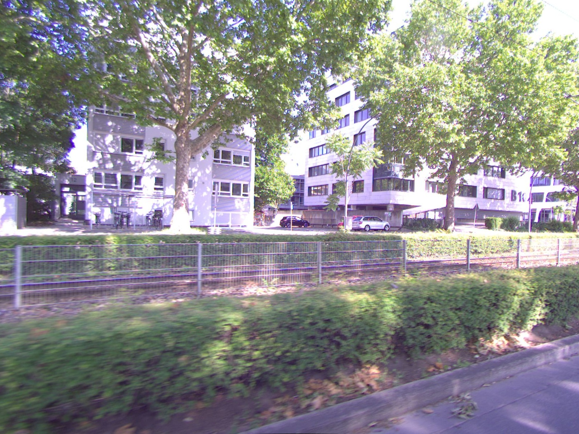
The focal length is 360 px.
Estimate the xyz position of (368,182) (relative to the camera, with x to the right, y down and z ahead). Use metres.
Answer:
(10.82, -4.51, 48.33)

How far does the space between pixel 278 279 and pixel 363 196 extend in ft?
140

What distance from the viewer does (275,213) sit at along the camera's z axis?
52.9 m

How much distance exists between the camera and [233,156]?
38.3 m

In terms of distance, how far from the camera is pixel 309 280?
8.08m

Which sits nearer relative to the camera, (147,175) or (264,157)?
(147,175)

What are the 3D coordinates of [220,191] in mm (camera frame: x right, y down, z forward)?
(-7202, -2551, 37670)

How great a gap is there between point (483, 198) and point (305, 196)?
28.6 m

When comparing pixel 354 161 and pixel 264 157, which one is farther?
pixel 264 157

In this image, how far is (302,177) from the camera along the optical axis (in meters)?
77.3

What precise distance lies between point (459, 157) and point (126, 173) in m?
29.5

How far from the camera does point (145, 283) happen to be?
7149mm

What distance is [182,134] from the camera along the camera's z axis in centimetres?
2128

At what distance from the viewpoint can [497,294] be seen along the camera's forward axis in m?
3.93

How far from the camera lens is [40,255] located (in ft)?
25.8

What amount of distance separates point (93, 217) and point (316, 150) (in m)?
47.0

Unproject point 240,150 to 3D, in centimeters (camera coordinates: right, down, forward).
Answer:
(-475, -615, 3457)

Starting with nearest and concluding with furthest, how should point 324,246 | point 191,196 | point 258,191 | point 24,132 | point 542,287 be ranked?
point 542,287 → point 324,246 → point 24,132 → point 191,196 → point 258,191

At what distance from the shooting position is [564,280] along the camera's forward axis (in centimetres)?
464

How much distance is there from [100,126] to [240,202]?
13.1 metres

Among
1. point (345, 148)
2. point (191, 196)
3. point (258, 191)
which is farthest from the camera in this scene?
point (258, 191)

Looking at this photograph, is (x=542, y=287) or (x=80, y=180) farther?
(x=80, y=180)

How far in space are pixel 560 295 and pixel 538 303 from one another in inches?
27.3
